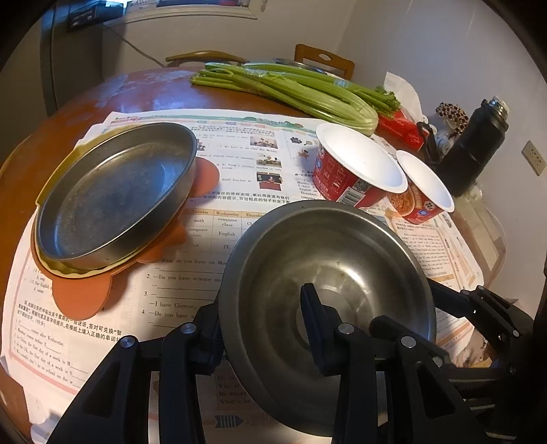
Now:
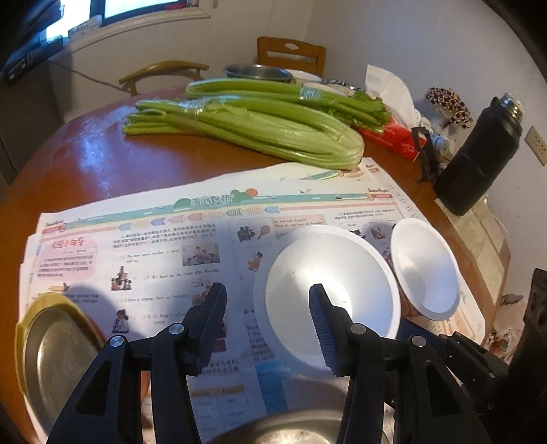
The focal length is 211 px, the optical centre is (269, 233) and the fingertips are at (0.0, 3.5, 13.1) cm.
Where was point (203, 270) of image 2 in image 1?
[266, 149]
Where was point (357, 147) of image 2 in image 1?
[373, 118]
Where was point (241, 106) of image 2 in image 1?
[293, 79]
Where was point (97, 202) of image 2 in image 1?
[174, 109]
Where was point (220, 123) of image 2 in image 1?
[277, 86]
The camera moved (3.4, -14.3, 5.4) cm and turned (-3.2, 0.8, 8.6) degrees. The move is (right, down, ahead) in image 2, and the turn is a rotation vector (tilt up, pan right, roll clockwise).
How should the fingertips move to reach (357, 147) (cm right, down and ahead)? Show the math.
Same point in image 1: (373, 118)
Lens distortion: too large to triangulate
Depth by eye ≈ 25.8 cm
Right of the camera ≈ 12.1 cm
Down from the camera ≈ -11.9 cm
From the fingertips = (right, down, depth) − fingertips = (12.1, -11.9, 25.8) − (0.0, 3.5, 13.1) = (12.1, -15.4, 12.7) cm
Between the fingers? no
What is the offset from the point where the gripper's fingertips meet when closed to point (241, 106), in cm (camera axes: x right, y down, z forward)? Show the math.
Same point in image 1: (293, 79)
Lens distortion: too large to triangulate
Depth by eye ≈ 27.0 cm
Right of the camera ≈ -4.2 cm
Down from the camera ≈ -18.8 cm
From the fingertips = (right, down, depth) − fingertips = (-4.2, -18.8, 27.0) − (0.0, 3.5, 13.1) = (-4.2, -22.3, 13.9) cm
Between the fingers? no
